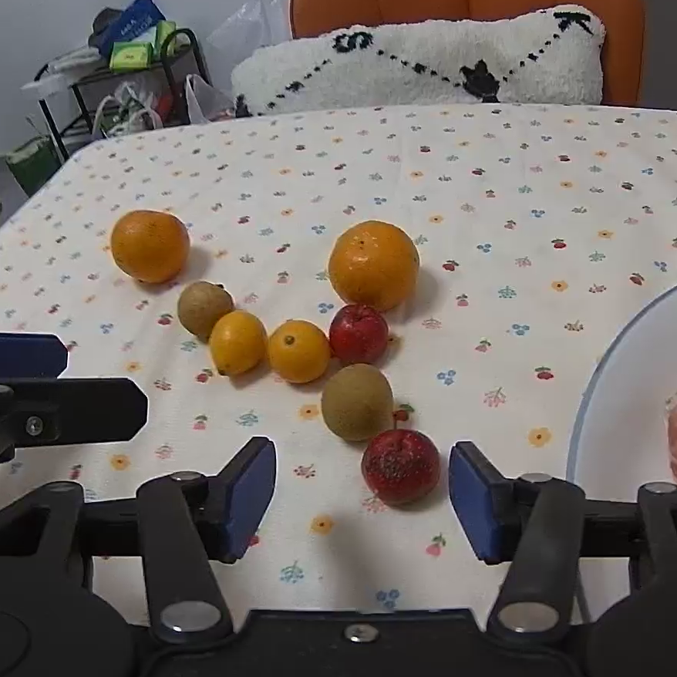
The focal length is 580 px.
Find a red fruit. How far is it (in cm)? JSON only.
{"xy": [398, 460], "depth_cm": 18.2}
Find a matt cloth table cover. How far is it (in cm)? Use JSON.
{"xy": [543, 220], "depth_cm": 29.0}
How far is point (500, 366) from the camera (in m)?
0.22
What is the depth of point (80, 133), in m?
2.03
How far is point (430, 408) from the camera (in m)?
0.21
